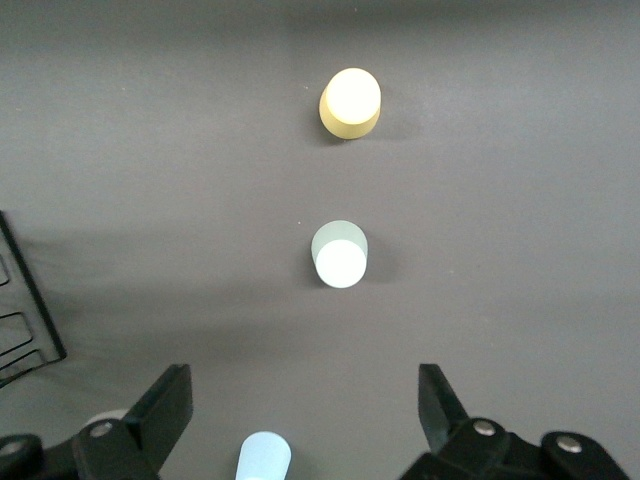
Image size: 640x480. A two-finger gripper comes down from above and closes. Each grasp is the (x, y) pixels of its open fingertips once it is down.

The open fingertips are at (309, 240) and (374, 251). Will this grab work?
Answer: Yes

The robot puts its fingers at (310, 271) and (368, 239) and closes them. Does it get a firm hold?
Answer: Yes

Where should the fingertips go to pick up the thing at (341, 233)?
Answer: [[307, 259], [371, 249]]

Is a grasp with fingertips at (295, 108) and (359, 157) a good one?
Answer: No

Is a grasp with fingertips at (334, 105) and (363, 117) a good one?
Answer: No

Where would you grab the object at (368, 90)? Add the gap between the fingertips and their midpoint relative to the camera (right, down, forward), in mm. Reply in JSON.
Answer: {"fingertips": [[316, 91], [383, 119]], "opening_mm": 80, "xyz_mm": [30, -152, 430]}

